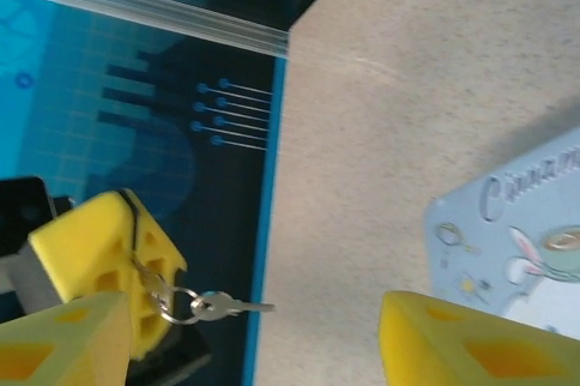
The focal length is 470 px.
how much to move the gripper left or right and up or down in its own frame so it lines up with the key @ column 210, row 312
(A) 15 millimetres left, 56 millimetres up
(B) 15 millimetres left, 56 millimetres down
B
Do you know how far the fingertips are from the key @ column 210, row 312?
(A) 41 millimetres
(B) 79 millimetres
B
